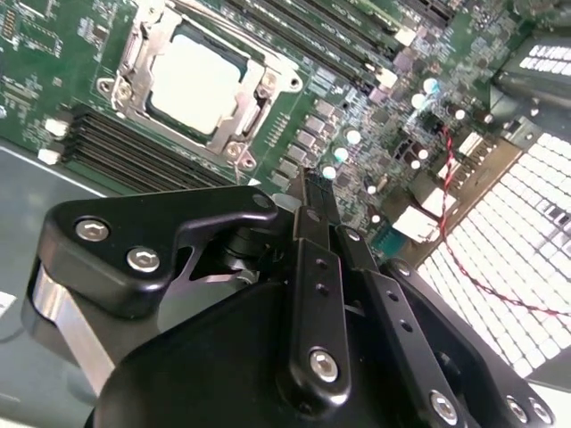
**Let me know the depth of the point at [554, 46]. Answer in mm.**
167 millimeters.

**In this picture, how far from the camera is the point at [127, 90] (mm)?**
197 millimeters.

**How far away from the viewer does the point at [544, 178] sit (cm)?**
16.2 centimeters.

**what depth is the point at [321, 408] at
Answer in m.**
0.060 meters.

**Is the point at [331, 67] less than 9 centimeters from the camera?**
No.

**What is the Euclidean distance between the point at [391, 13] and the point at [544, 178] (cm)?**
11.1 centimeters.

